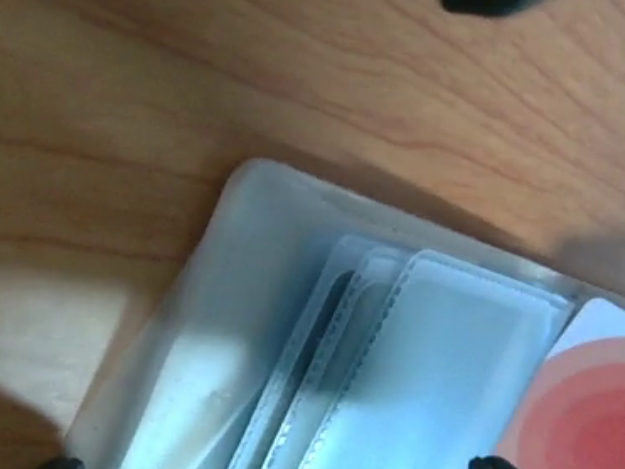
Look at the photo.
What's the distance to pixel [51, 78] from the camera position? 71 mm
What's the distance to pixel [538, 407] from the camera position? 143 mm
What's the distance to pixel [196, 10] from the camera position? 78 mm
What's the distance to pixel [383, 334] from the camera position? 110 mm
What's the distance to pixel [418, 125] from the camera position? 109 mm
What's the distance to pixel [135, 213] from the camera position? 83 mm
